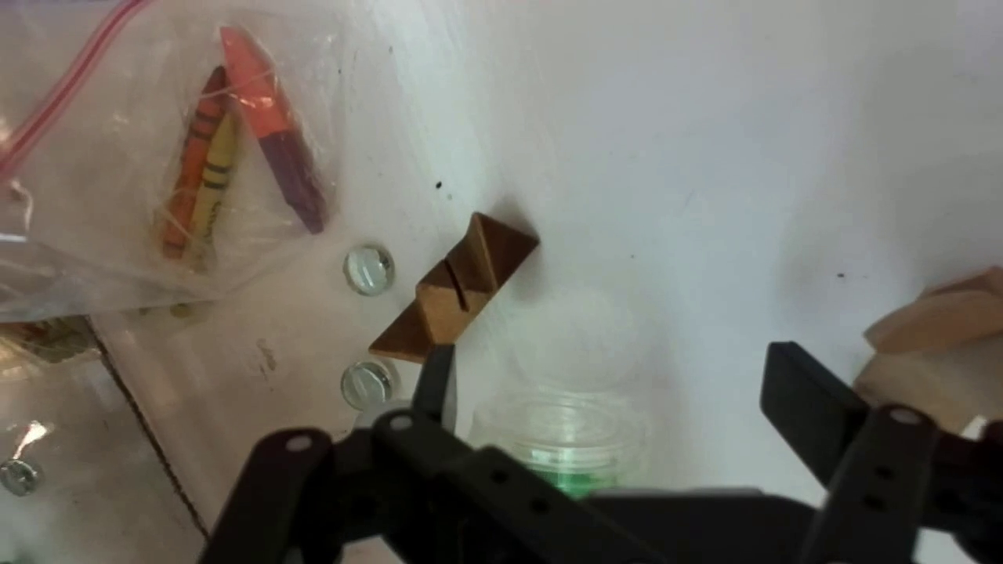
In this image, the depth of the crayon at pixel (259, 95) is roughly 193 mm.
distance from the carved brown wooden block at pixel (468, 276) to the crayon at pixel (259, 95) is roughly 94 mm
Edge to edge, the carved brown wooden block at pixel (468, 276) spans 20 mm.
The real-world length of the carved brown wooden block at pixel (468, 276) comes to approximately 57 mm.
